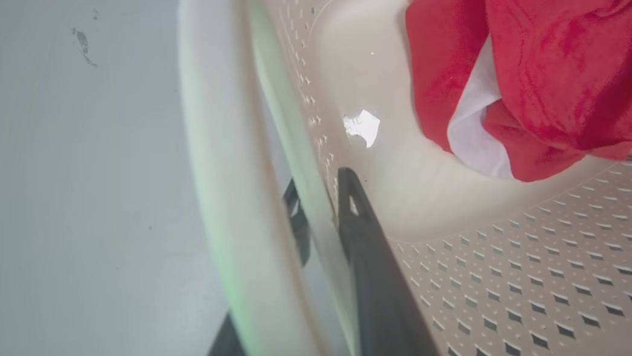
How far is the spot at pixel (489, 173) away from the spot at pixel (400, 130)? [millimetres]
84 mm
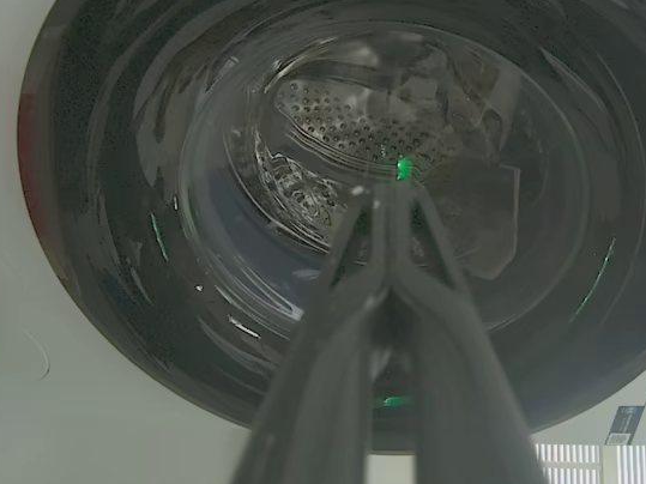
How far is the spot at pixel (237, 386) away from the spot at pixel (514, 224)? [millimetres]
276 mm
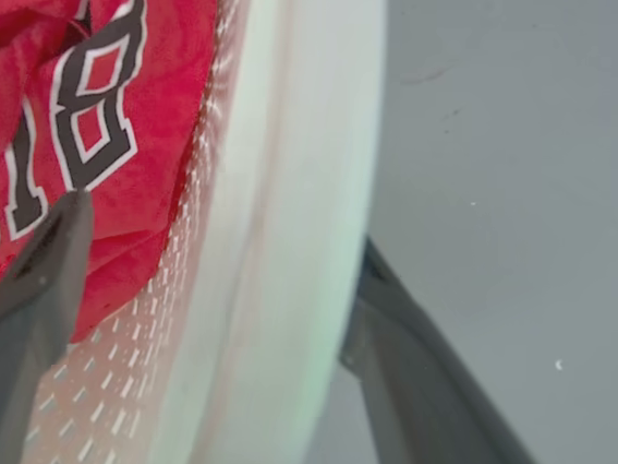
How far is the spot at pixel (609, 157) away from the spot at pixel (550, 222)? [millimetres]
36 mm
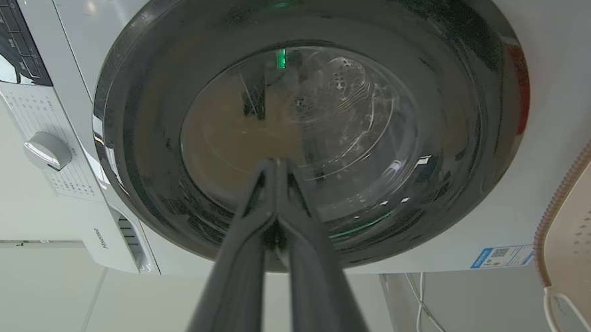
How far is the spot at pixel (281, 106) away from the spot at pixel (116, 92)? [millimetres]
193 mm
